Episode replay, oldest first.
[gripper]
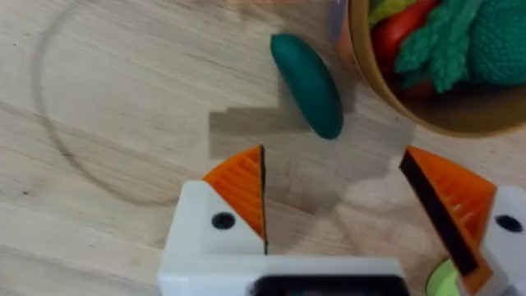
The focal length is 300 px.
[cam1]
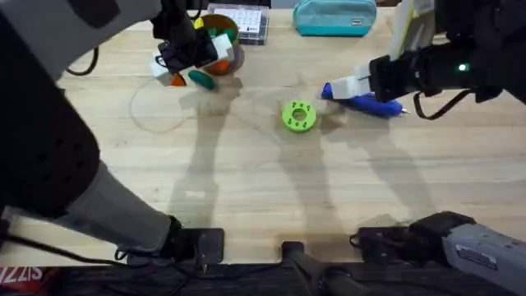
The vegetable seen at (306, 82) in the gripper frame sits 8.5 in from the camera.
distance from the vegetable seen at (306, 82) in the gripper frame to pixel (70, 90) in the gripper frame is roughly 7.2 in
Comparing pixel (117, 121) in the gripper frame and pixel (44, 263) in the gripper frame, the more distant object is pixel (44, 263) in the gripper frame.
